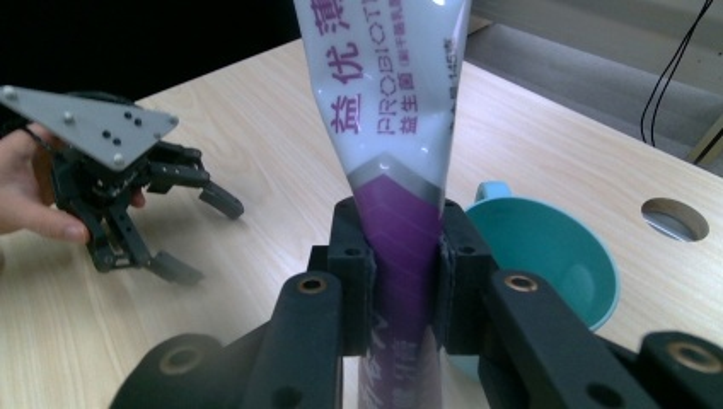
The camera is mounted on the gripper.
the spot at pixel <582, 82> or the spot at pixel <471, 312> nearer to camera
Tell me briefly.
Closer: the spot at pixel <471, 312>
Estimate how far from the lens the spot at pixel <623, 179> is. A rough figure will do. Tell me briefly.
Close to 36 cm.
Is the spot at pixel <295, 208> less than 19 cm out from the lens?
Nope.
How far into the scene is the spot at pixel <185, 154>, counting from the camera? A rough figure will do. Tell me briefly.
About 33 cm from the camera.
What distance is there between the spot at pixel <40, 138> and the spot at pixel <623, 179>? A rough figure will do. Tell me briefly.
I'd say 49 cm.
